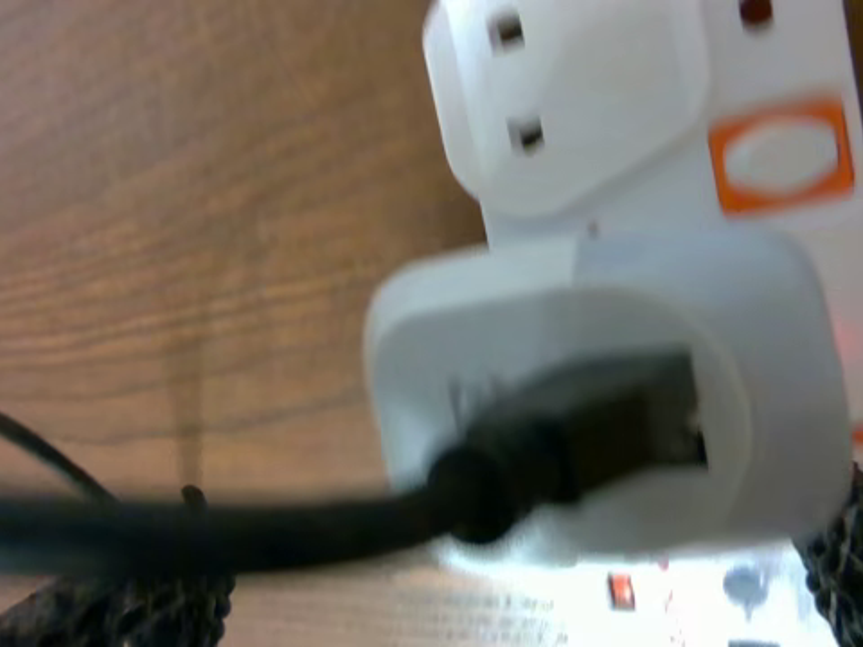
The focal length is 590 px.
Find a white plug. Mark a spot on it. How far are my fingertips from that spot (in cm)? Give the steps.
Where the fingertips would meet: at (489, 535), depth ≈ 9.5 cm
White plug: at (570, 78), depth ≈ 10.1 cm
Forward = object depth - fingertip depth = 10.1 - 9.5 = 0.6 cm
Right of the fingertips ≈ 1.4 cm
Down from the fingertips ≈ -7.7 cm
Distance = √(forward² + right² + down²) = √(0.6² + 1.4² + (-7.7)²) = 7.8 cm
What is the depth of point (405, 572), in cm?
17.0
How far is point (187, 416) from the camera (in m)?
0.195
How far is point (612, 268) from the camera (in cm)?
7.6
